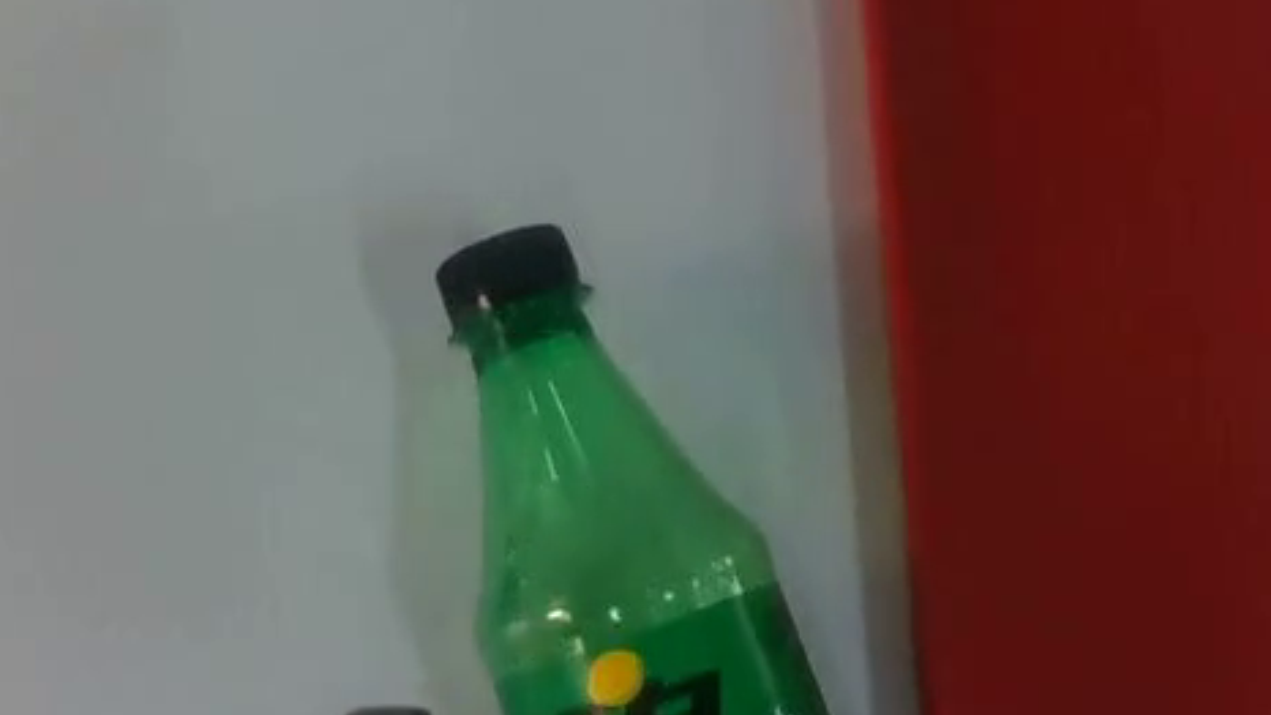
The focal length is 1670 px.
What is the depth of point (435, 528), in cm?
36.0
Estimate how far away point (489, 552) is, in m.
0.331
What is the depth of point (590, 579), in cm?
31.2
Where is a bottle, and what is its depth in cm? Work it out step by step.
Pixel: (655, 689)
Edge pixels: (494, 684), (777, 583)
Span in the image = √((777 − 494)² + (684 − 583)²) = 300 px
Real span ≈ 5.7 cm
Depth = focal length × real span ÷ span in the image = 1670 × 5.7 ÷ 300 = 31.7 cm
